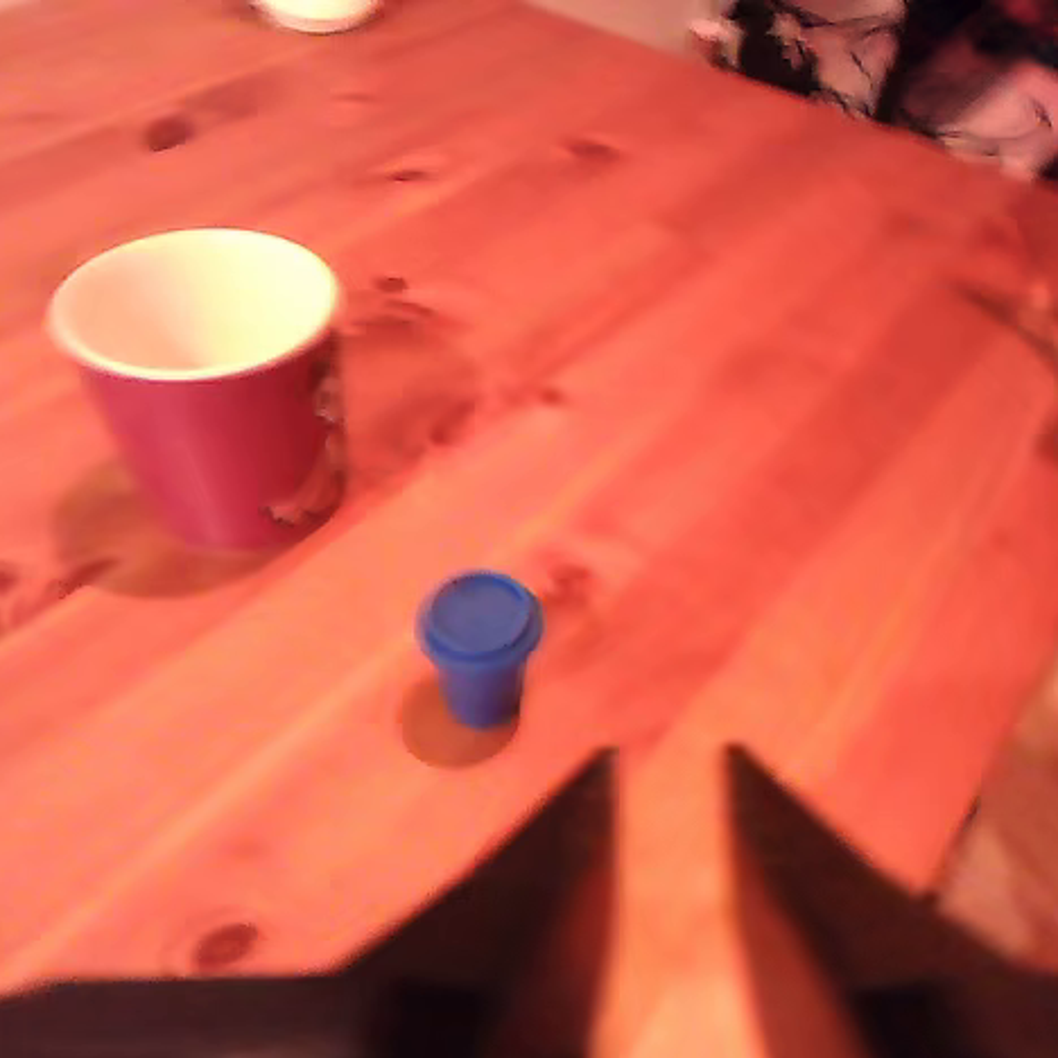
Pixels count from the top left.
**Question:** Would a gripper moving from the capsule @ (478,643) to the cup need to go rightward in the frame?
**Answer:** no

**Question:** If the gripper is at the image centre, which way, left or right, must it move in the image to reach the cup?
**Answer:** left

